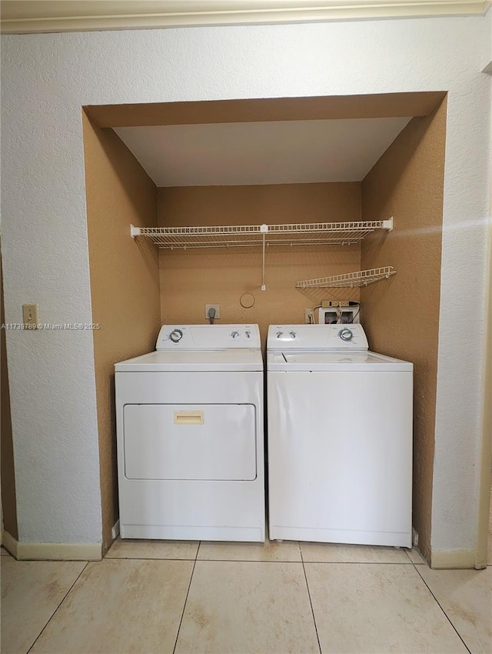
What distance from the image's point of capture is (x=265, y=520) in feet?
4.38

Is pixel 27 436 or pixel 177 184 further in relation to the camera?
pixel 177 184

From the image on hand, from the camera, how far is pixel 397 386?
120cm

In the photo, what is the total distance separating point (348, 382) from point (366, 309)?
0.86 m

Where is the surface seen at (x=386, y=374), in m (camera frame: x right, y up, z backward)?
(0.63, -0.21, -1.20)

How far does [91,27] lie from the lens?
3.54 ft

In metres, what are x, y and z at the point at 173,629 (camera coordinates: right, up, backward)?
(-0.25, -1.06, -0.94)

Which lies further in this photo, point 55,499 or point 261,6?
point 55,499

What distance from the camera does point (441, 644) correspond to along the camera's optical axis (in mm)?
901

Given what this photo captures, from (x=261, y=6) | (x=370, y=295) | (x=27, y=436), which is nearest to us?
(x=261, y=6)

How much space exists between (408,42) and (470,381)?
4.54 feet

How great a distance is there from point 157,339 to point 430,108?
1.89 meters

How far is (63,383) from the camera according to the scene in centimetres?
120

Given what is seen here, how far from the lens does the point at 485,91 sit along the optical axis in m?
1.07

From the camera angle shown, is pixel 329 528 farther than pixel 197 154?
No

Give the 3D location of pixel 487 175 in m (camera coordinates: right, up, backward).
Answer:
(0.98, 0.62, -1.09)

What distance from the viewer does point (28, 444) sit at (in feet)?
4.00

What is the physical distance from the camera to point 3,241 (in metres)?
1.16

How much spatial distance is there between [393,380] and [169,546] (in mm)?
1306

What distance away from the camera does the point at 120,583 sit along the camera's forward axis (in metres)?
1.10

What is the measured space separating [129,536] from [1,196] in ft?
5.41

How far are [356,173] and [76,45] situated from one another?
1640 millimetres

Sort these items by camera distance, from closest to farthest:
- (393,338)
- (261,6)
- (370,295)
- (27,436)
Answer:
(261,6) < (27,436) < (393,338) < (370,295)
